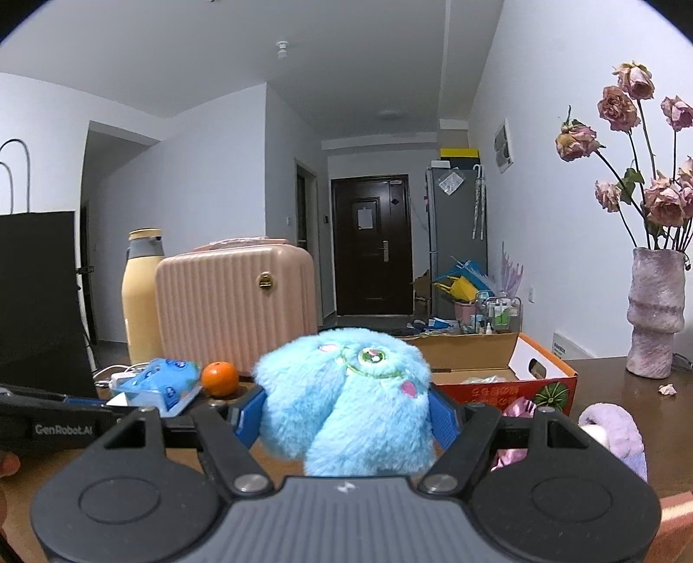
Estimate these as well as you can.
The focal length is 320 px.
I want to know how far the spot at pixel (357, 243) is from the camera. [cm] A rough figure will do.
Approximately 484 centimetres
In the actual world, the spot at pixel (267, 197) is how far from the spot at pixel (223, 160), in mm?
Approximately 636 millimetres
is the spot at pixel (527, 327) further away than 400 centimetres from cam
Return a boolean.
False
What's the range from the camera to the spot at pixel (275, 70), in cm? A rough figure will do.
Approximately 229 centimetres
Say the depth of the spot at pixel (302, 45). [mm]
Approximately 1937 millimetres
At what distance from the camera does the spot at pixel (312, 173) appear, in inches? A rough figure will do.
Approximately 158 inches
